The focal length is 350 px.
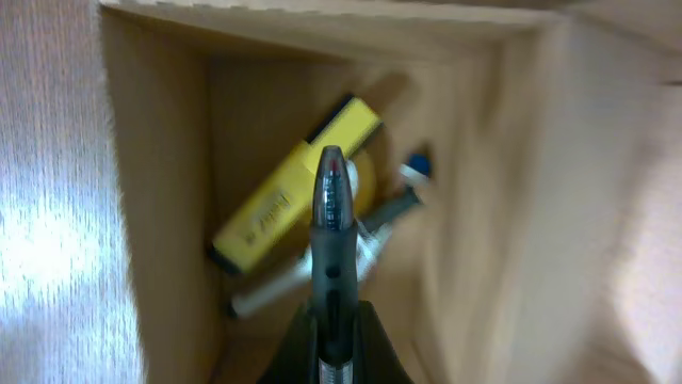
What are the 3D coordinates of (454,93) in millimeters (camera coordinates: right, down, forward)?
(70, -58, 206)

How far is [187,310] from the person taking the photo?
6.65 inches

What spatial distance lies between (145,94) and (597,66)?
244 millimetres

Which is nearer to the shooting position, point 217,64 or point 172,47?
point 172,47

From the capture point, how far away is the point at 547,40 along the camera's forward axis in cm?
20.1

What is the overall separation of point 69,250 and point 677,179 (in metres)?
0.393

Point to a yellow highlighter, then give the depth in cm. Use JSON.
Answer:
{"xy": [290, 208], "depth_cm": 18.5}

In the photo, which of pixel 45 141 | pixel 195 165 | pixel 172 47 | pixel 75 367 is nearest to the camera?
pixel 172 47

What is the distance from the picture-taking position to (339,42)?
0.149 m

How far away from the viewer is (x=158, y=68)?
135mm

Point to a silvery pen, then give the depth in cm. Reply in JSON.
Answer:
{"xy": [271, 290], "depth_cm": 21.9}

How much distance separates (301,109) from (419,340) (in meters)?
0.173

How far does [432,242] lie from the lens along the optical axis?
0.228m

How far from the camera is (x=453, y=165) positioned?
216 millimetres

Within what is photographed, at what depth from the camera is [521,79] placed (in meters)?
0.206

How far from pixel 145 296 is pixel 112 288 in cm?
12.2

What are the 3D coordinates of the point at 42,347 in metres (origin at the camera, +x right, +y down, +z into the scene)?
(-0.199, 0.105, 0.230)

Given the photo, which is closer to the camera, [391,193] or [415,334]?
[391,193]

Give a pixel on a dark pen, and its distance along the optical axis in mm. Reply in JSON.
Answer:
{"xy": [333, 223], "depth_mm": 76}

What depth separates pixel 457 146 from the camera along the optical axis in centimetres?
21.4
